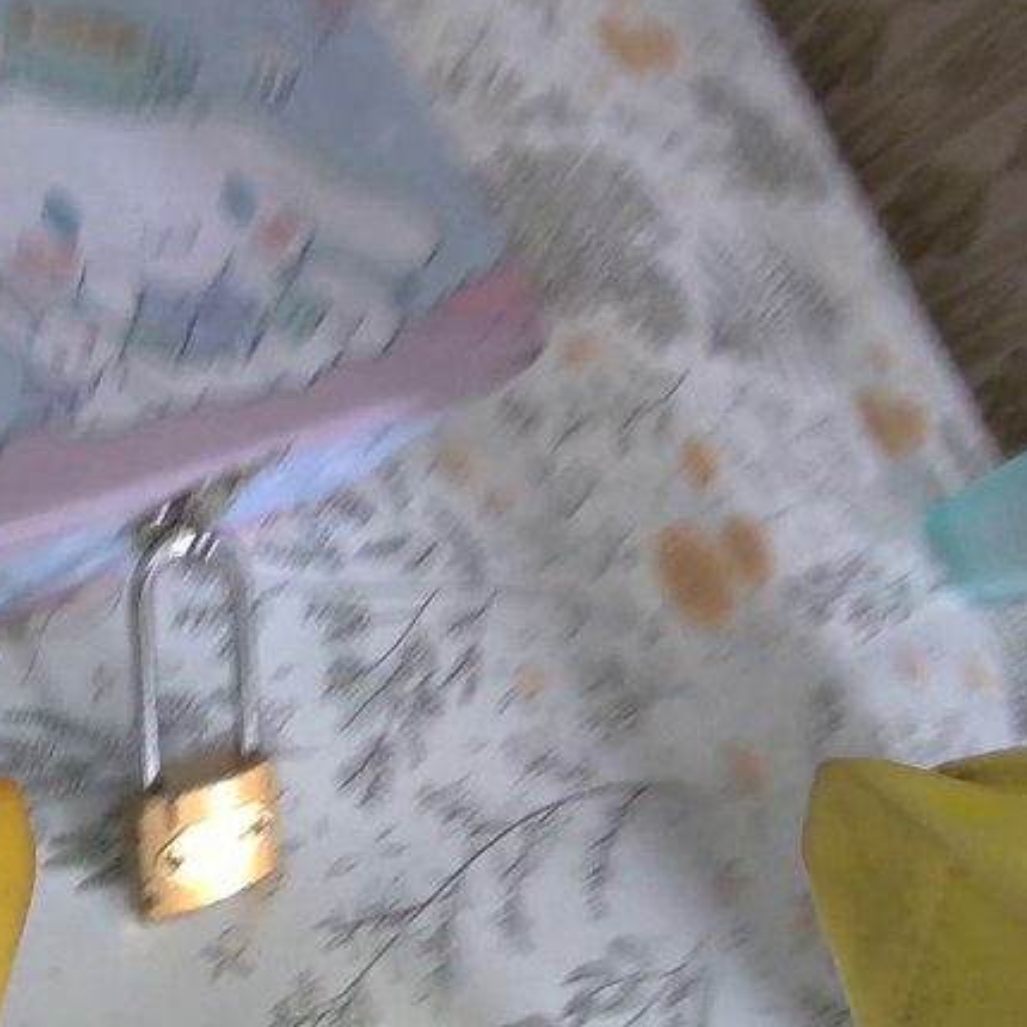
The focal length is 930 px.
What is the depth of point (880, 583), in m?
0.408
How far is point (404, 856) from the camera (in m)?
0.218
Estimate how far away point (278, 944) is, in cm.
19.3
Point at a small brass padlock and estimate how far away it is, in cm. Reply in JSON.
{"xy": [204, 808], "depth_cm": 17.4}
